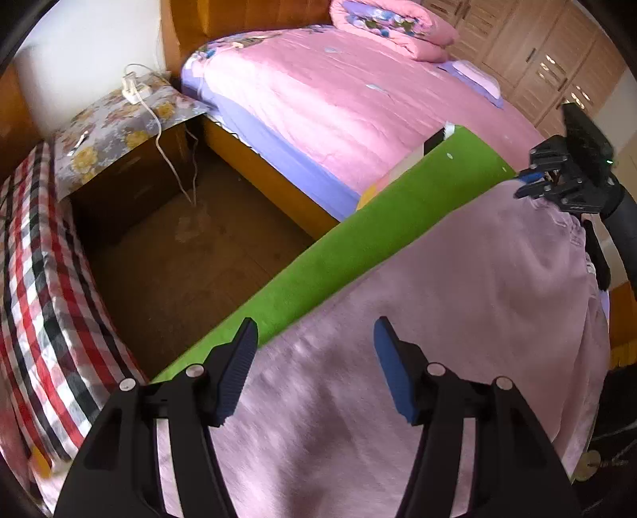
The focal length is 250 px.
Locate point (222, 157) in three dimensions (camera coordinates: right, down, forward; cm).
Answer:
(-35.9, -39.4, 82.1)

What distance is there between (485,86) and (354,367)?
1.54 metres

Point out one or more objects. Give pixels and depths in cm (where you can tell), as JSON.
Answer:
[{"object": "pink-covered bed", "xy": [339, 99], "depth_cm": 47.0}, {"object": "checked-covered bed", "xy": [43, 299]}, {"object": "rolled quilt", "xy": [393, 28]}, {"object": "floral cloth", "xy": [119, 127]}, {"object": "green-covered table", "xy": [358, 235], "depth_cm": 21.0}]

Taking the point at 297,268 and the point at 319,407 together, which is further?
the point at 297,268

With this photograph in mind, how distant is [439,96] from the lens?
0.63 metres

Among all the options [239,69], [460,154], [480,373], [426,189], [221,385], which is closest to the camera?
[221,385]

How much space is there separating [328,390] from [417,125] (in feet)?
1.88

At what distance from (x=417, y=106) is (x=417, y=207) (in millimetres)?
500

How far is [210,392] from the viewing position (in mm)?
67

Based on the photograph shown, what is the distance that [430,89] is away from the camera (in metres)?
0.64

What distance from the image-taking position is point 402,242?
0.711 ft

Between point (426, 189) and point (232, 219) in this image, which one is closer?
point (426, 189)

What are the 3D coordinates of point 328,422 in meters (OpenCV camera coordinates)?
(0.007, 0.102, 0.133)

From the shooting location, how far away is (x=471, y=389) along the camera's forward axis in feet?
0.22

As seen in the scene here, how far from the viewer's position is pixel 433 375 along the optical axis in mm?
72

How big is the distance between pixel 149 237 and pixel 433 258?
0.87 metres

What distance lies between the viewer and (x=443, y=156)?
28.8 centimetres

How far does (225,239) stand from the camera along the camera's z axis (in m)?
0.78
